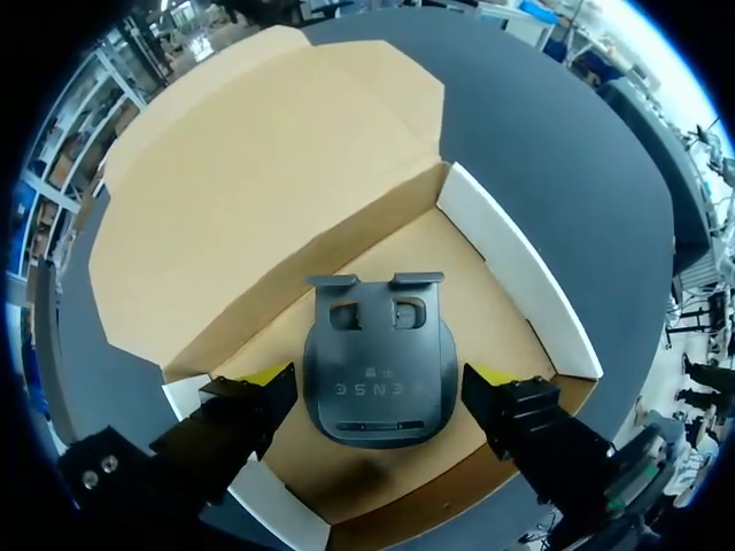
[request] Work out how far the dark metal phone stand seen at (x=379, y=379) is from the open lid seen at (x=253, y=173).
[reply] ~119 mm
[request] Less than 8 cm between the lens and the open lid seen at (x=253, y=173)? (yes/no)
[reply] No
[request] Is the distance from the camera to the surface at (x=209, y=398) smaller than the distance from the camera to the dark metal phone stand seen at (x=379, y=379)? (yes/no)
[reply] Yes
